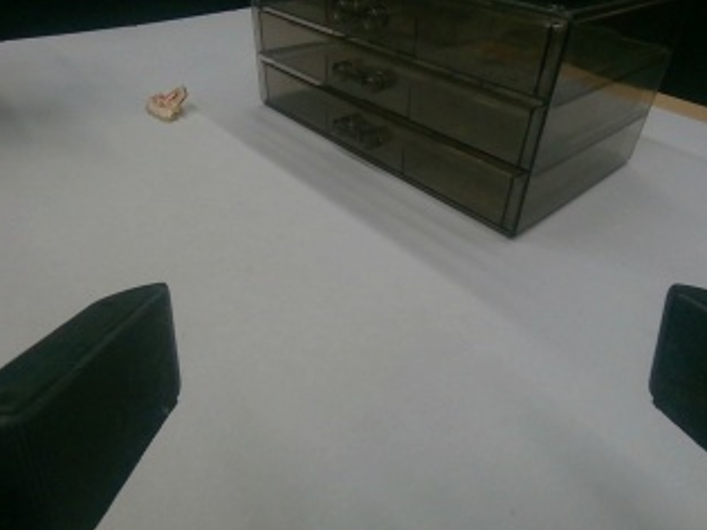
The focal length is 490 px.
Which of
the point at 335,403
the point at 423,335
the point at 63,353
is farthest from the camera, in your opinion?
the point at 423,335

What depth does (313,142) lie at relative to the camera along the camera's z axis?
1.084 ft

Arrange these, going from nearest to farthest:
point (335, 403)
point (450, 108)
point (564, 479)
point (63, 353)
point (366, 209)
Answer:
1. point (63, 353)
2. point (564, 479)
3. point (335, 403)
4. point (450, 108)
5. point (366, 209)

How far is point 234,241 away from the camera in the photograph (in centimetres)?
24.5

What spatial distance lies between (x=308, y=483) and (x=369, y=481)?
0.019 meters

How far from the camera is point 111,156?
0.313m

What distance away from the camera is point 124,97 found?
38.7cm

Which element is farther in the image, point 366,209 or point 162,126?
point 162,126

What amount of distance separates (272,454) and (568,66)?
0.620 ft

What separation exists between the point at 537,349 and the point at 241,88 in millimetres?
324

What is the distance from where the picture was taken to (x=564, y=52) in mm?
193

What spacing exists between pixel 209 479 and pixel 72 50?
0.484 meters

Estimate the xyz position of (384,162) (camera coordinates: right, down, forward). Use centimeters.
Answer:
(1.9, -6.2, 29.7)

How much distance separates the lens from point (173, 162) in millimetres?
307

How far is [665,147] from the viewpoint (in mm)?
340

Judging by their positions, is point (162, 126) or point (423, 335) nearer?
point (423, 335)

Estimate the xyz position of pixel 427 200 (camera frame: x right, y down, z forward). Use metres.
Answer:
(0.042, -0.036, 0.276)

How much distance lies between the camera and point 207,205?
10.60 inches

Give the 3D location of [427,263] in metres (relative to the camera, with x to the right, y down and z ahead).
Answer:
(0.035, 0.000, 0.233)

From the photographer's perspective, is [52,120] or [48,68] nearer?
[52,120]

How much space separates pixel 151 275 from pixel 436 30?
0.177 meters

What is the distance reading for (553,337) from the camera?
19.8 cm

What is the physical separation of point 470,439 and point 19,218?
249 millimetres
